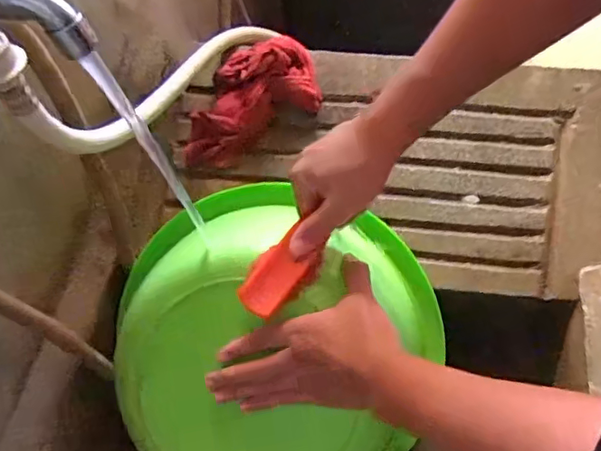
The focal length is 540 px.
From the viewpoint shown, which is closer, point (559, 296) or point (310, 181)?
point (310, 181)

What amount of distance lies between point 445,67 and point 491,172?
0.25m

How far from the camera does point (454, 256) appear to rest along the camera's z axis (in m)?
0.61

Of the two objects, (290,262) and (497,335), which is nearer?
(290,262)

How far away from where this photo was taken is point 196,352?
51.8 cm

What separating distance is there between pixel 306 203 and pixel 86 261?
294 millimetres

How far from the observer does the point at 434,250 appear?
0.61 m

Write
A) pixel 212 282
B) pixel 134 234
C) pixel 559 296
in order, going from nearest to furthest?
pixel 212 282 < pixel 559 296 < pixel 134 234

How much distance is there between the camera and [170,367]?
1.713 feet

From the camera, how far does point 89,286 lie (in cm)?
63.6

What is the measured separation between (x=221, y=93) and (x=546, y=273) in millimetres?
433

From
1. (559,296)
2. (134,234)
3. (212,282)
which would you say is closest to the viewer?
(212,282)

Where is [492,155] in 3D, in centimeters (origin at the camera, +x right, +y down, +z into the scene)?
(22.5, -8.1, 61.9)

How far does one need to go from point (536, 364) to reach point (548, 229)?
152 mm

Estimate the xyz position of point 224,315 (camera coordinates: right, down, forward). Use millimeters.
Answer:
(-71, 86, 515)

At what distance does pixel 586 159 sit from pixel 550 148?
0.137ft

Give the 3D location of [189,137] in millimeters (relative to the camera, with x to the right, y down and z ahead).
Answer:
(-131, -104, 665)

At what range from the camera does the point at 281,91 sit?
2.089 feet

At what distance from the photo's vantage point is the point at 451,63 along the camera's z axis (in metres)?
0.40

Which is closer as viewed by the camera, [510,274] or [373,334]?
[373,334]

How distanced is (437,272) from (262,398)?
24.5cm

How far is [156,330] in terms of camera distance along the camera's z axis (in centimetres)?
52.0

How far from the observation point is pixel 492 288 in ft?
1.97
